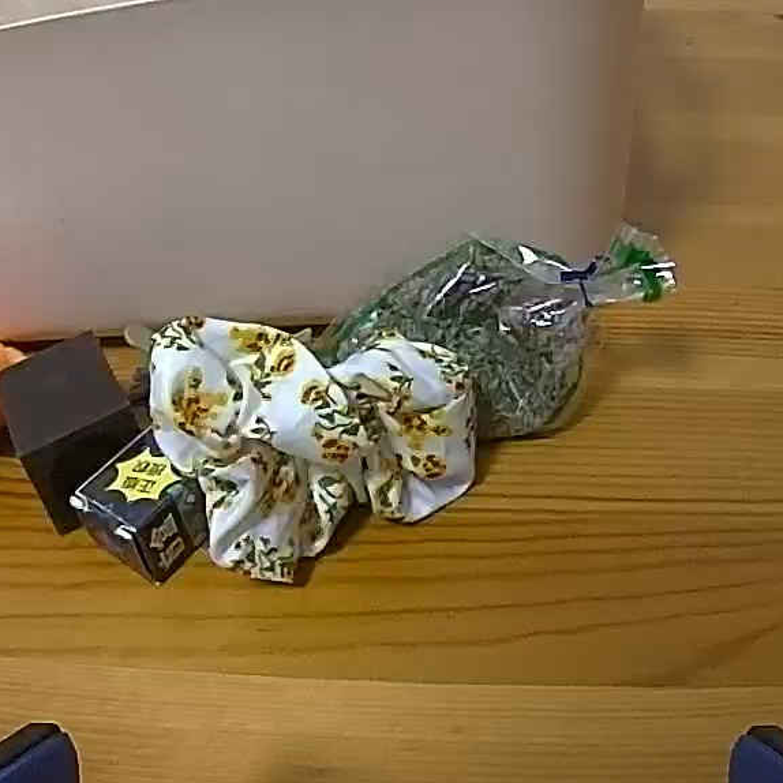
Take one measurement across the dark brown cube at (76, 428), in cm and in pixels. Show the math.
Physical size ≈ 3.2 cm
Opposite edges: (18, 458), (128, 402)
Size in the image = sqrt((128 - 18)^2 + (458 - 402)^2) = 123 px
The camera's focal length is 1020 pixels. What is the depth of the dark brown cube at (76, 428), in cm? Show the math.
Distance from the camera = focal length * physical size / size in the image = 1020 * 3.2 / 123 = 26.5 cm
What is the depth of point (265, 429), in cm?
22.3
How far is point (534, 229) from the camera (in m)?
0.275
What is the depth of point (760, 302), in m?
0.311
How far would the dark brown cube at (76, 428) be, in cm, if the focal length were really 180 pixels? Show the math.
Distance from the camera = focal length * physical size / size in the image = 180 * 3.2 / 123 = 4.7 cm
